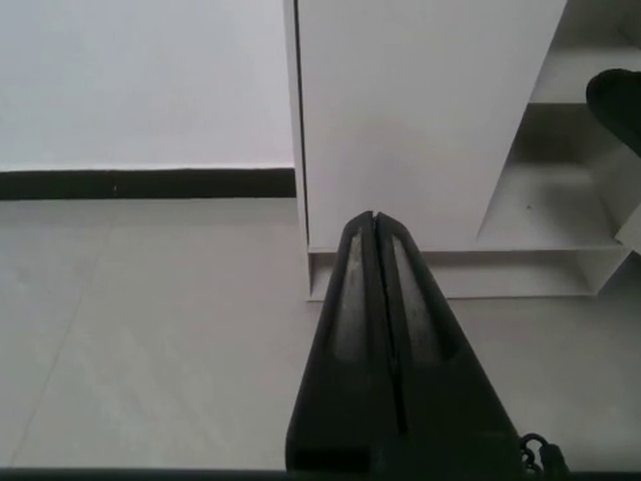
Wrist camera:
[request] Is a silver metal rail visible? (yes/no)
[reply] No.
